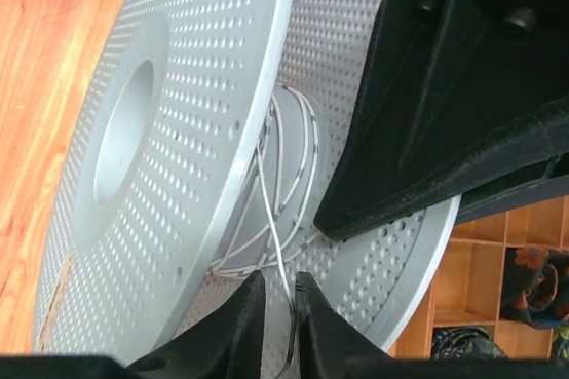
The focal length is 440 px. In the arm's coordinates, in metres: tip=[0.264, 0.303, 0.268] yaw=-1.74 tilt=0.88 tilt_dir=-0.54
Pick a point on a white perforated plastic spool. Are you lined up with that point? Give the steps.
White perforated plastic spool: pixel (372, 270)
Going straight down, the gripper lands at: (275, 279)
Error right in the picture ≈ 0.018 m
Error up in the picture ≈ 0.006 m
Picture right, in the arm's axes = (cos(yaw), sin(yaw)) = (cos(-1.74), sin(-1.74)) = (-0.168, -0.986)
Picture up, in the arm's axes = (-sin(yaw), cos(yaw)) = (0.986, -0.168)
Move = error right * picture right + error up * picture up = 0.018 * (-0.168, -0.986) + 0.006 * (0.986, -0.168) = (0.003, -0.019) m
Goal = tip + move = (0.264, 0.303) + (0.003, -0.019) = (0.267, 0.284) m
Length of the move = sqrt(0.003^2 + (-0.019)^2) = 0.019 m
Lined up (within 0.02 m)? 0.019 < 0.02, so yes
